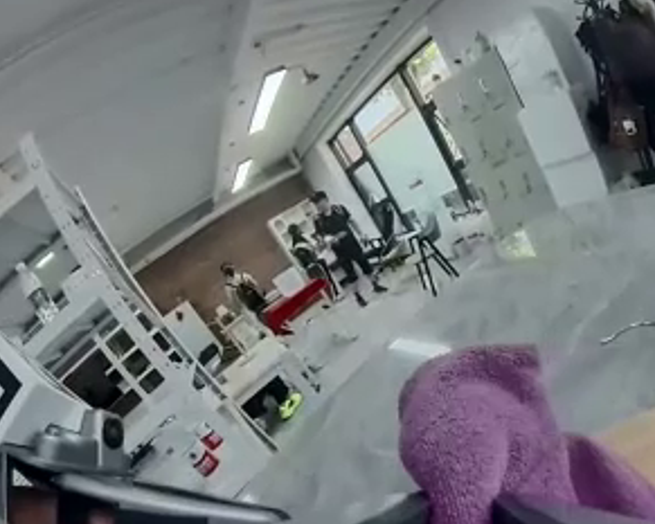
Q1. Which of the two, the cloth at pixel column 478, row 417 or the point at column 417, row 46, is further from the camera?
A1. Probably the point at column 417, row 46.

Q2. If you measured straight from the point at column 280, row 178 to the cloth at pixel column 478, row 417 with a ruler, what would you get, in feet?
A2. About 19.7 feet, straight-line.

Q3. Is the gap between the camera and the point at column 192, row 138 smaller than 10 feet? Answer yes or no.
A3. No.

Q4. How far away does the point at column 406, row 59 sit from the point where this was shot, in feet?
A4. 13.3 feet from the camera.

